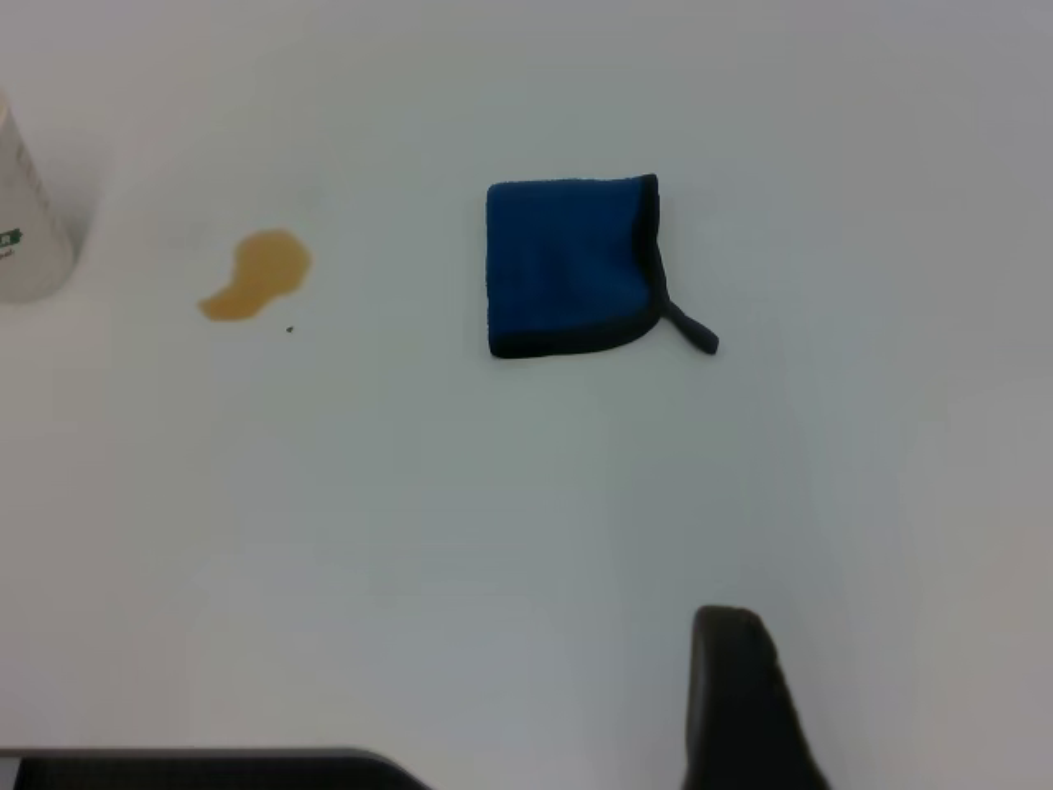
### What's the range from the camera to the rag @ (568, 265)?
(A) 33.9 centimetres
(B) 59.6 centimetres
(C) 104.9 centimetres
B

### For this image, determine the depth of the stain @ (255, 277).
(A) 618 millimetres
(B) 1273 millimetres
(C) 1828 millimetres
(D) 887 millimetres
A

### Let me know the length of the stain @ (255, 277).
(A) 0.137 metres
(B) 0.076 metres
B

